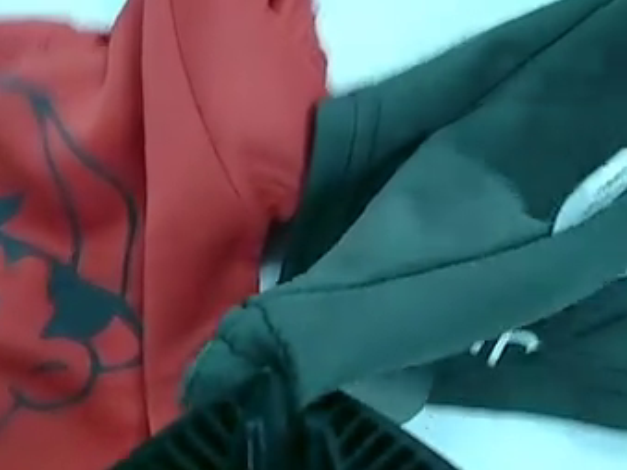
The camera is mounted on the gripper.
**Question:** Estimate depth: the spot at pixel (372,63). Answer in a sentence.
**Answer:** From the lens, the spot at pixel (372,63) is about 26.9 centimetres away.

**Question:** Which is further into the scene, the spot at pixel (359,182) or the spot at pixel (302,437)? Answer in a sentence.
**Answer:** As for the spot at pixel (359,182) and the spot at pixel (302,437), the farther away is the spot at pixel (359,182).

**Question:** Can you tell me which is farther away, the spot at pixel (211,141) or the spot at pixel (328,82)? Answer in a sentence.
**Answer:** Seen from the camera, of the spot at pixel (211,141) and the spot at pixel (328,82) the further one is the spot at pixel (328,82).

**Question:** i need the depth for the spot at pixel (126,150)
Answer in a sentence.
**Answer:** The spot at pixel (126,150) has a depth from the camera of 26.1 centimetres.

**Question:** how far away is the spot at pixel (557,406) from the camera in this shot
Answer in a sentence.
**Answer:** Measured from the camera, the spot at pixel (557,406) is 24.4 centimetres away.

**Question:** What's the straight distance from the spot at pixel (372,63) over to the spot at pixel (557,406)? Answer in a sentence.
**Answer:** The spot at pixel (557,406) lies at a distance from the spot at pixel (372,63) of about 12.1 centimetres.

